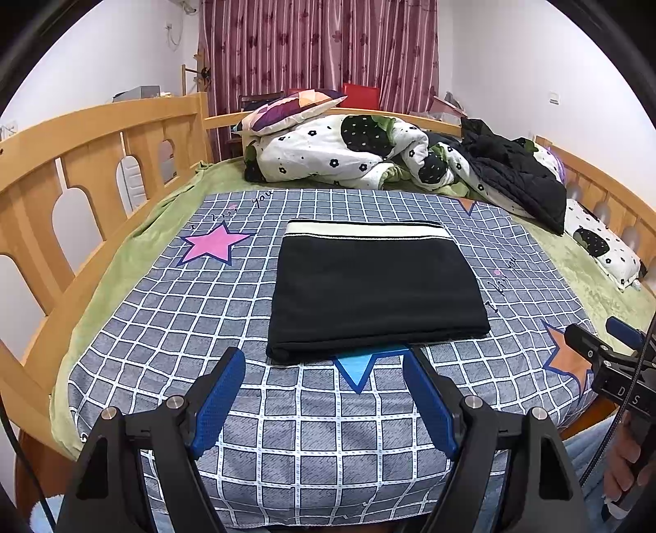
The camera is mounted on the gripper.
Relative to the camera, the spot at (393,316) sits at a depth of 0.32 metres.
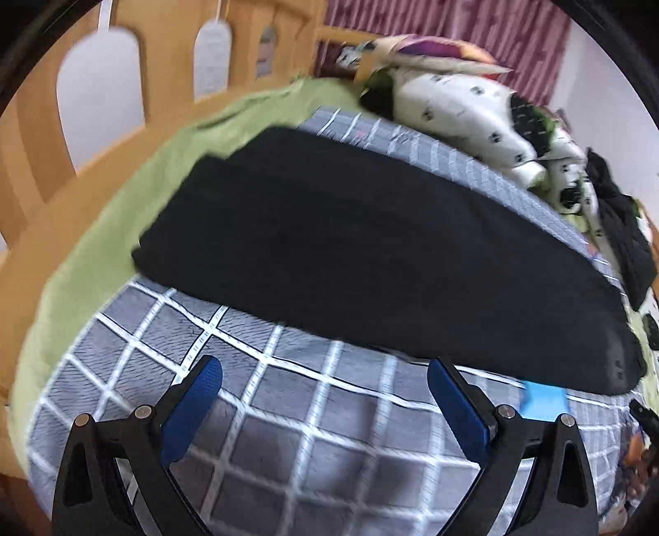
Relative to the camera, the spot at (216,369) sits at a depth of 0.10 metres.
